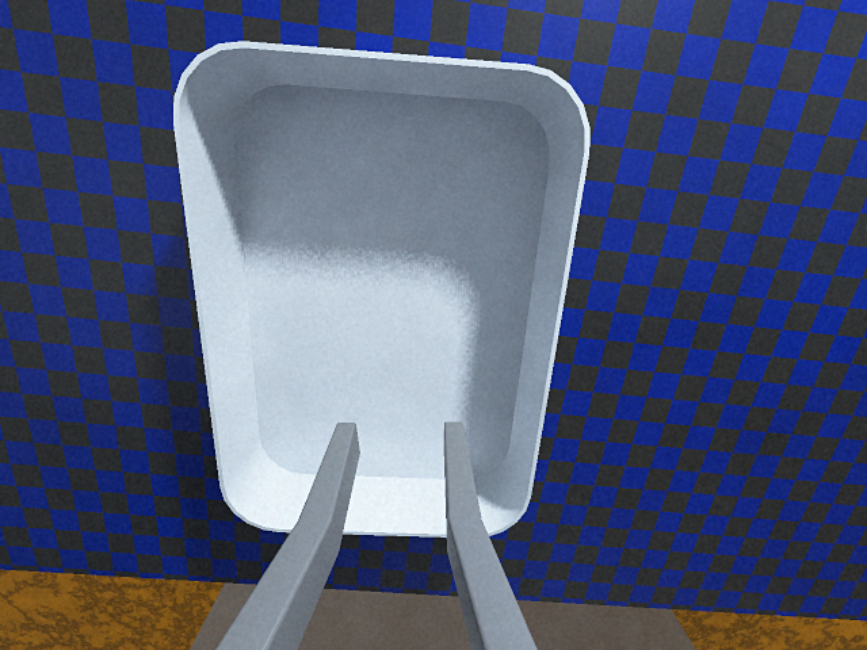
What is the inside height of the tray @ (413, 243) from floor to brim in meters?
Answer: 0.03
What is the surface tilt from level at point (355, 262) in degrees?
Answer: 0
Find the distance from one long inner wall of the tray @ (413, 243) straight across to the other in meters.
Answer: 0.12
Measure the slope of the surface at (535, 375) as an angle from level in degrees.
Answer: 90
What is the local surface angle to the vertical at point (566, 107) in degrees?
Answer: 0
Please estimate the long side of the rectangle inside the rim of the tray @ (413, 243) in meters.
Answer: 0.17
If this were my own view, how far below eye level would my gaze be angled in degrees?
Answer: 72
